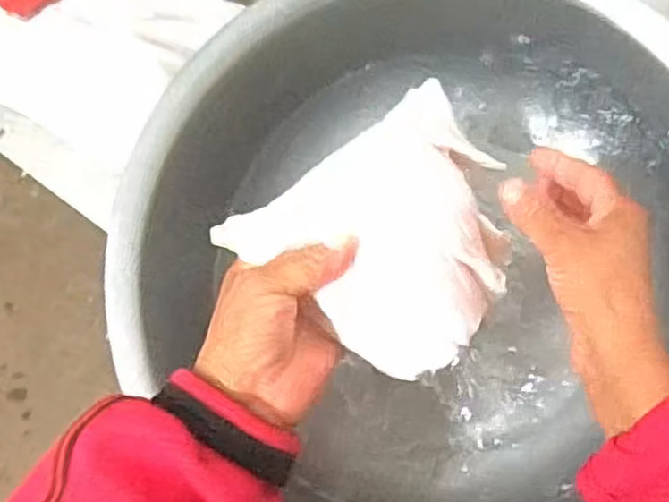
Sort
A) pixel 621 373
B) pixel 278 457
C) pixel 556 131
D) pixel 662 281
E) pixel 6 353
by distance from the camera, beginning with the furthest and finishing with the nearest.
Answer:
1. pixel 6 353
2. pixel 556 131
3. pixel 662 281
4. pixel 278 457
5. pixel 621 373

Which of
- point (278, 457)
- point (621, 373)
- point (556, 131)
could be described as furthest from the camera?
point (556, 131)

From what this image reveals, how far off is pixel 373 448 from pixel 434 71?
277 mm

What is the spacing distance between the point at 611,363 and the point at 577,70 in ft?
0.805

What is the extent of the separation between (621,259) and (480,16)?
0.251 m

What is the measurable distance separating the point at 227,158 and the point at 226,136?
16mm

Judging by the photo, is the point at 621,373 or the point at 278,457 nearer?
the point at 621,373

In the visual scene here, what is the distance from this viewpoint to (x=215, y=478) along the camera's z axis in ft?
1.121

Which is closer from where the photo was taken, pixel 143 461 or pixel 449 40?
pixel 143 461

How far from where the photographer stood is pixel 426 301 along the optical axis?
39.4 centimetres

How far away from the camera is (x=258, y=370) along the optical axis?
1.198 feet

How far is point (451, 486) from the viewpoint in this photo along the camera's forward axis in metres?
0.469

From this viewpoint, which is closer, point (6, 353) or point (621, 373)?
point (621, 373)

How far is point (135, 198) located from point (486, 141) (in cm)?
23.5

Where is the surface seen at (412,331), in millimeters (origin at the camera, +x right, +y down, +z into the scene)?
(45, 45, 394)

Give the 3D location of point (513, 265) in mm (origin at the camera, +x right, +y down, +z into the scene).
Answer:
(122, 10, 469)

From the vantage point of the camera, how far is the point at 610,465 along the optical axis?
31.2 cm

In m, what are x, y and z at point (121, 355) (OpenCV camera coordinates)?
(-0.120, 0.062, 0.441)

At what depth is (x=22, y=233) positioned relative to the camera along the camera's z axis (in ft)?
5.048

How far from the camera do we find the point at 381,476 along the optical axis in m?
0.471

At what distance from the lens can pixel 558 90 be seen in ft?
1.627

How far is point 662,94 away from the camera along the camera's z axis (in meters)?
0.450

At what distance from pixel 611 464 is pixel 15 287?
141.5 centimetres
